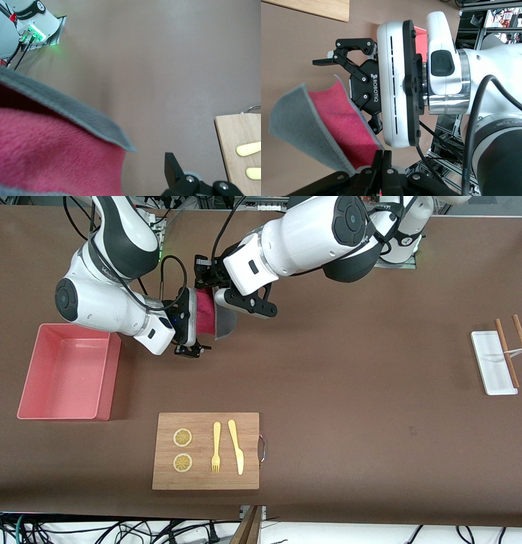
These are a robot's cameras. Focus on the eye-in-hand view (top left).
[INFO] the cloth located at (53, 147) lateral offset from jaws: 4.9 centimeters left
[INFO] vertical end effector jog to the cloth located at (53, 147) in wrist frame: 2.8 centimeters up
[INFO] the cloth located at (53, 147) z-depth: 11.9 centimeters
